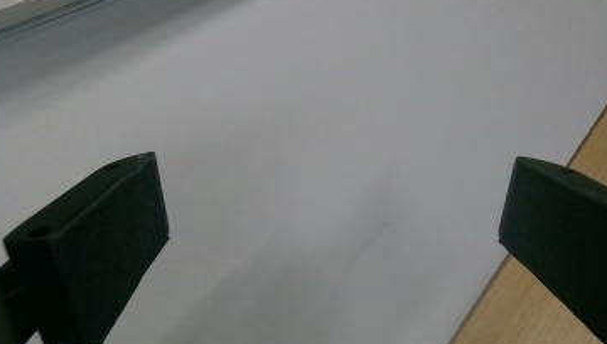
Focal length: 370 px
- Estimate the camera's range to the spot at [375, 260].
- 0.143 m
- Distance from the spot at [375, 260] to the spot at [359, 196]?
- 0.029 m
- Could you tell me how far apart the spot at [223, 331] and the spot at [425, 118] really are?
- 0.138 m
